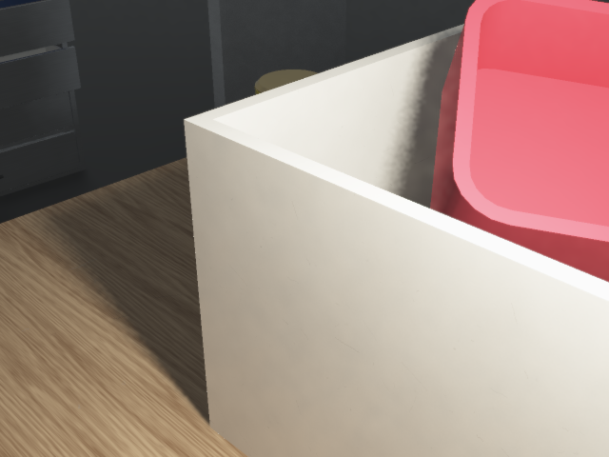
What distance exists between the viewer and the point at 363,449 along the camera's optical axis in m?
0.450

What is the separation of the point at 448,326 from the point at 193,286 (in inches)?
15.09

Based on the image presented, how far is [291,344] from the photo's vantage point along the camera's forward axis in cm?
46.4

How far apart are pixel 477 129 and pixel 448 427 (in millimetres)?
174

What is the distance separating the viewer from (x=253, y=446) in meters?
0.536

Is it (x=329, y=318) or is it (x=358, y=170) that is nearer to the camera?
(x=329, y=318)

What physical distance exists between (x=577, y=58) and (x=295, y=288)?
0.208 metres

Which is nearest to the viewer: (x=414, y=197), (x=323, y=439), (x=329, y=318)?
(x=329, y=318)

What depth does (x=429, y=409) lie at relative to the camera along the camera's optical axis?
1.313 ft

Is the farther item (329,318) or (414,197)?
(414,197)

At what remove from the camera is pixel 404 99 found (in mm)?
579

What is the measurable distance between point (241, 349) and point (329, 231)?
13.1 cm

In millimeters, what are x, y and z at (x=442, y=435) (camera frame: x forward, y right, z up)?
(400, 65, -97)

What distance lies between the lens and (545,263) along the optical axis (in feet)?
1.082

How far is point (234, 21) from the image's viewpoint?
2.309 metres

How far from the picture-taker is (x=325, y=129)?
1.746 feet

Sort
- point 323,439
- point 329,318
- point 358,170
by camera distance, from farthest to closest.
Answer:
1. point 358,170
2. point 323,439
3. point 329,318

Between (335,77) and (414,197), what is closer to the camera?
(335,77)

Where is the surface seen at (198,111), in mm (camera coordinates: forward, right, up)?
(3360, -418, 459)

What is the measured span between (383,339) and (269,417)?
132 mm

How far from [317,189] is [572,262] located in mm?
126

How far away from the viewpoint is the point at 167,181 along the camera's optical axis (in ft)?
2.944

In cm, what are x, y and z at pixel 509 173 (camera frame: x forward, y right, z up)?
(46.8, 11.2, 3.0)
